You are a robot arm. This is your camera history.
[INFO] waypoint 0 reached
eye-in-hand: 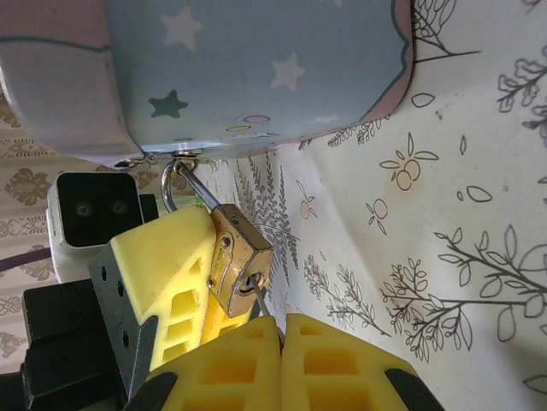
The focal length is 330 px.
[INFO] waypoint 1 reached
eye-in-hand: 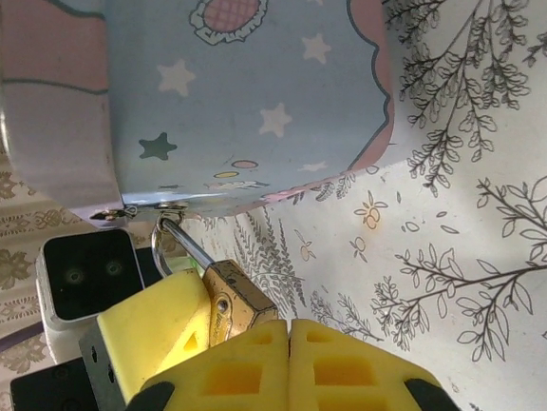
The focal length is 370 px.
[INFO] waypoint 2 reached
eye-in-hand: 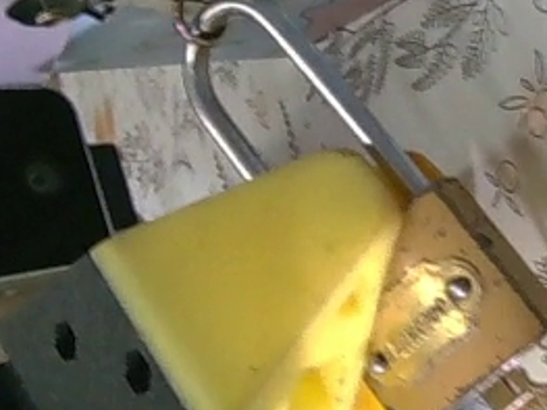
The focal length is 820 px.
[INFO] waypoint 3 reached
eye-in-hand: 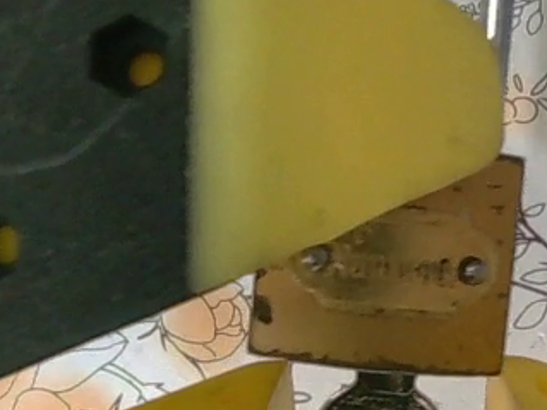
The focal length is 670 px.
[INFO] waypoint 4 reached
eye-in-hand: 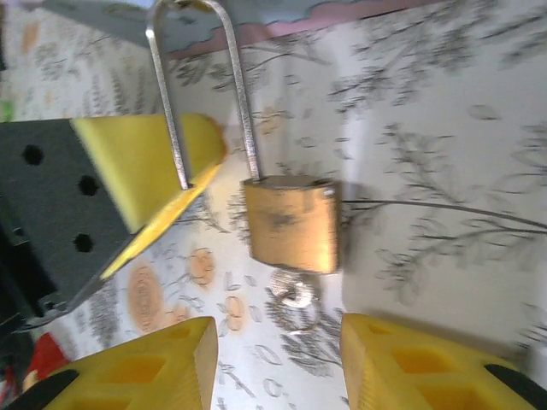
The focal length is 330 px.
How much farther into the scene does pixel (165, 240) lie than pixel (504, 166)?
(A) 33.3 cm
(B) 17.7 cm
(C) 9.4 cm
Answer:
(C) 9.4 cm
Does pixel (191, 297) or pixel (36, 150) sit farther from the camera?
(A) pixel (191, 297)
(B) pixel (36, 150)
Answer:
(A) pixel (191, 297)
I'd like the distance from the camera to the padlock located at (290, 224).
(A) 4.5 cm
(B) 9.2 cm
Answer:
(B) 9.2 cm
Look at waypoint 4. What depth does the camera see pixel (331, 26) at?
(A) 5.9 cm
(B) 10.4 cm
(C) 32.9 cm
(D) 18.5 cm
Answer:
(B) 10.4 cm
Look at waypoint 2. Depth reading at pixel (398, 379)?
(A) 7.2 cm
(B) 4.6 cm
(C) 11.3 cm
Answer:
(C) 11.3 cm
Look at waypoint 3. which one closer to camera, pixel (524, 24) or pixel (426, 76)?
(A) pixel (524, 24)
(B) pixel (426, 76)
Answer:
(B) pixel (426, 76)
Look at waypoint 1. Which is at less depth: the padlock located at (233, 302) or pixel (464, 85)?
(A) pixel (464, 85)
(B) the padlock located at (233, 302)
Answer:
(A) pixel (464, 85)
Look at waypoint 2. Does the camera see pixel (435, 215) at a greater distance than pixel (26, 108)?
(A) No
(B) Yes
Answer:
(A) No
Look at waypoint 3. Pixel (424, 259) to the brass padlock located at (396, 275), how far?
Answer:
0.3 cm
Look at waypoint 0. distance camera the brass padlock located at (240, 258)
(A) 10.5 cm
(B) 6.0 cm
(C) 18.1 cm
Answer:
(A) 10.5 cm
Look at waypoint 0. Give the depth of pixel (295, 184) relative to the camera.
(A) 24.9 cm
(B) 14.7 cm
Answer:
(B) 14.7 cm
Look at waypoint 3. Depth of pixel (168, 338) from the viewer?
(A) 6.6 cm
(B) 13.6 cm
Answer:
(B) 13.6 cm
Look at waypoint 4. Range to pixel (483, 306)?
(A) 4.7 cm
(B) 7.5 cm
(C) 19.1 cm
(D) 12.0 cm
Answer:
(B) 7.5 cm
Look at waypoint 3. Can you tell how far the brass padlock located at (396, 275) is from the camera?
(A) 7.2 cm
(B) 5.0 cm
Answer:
(A) 7.2 cm
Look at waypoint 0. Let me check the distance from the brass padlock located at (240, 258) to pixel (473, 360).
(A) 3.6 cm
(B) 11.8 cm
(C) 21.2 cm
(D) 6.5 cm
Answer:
(D) 6.5 cm
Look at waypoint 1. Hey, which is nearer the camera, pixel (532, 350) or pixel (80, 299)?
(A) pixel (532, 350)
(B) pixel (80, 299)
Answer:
(A) pixel (532, 350)
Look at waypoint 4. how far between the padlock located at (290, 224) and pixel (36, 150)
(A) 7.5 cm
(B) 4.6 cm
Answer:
(A) 7.5 cm
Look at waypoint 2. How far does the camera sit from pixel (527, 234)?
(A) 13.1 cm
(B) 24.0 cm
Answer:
(A) 13.1 cm
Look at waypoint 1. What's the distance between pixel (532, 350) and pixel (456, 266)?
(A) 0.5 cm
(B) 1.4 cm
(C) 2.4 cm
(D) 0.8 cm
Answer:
(C) 2.4 cm
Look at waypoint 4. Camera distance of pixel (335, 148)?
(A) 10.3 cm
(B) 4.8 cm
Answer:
(A) 10.3 cm
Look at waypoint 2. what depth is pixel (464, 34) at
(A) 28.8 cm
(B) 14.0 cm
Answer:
(B) 14.0 cm
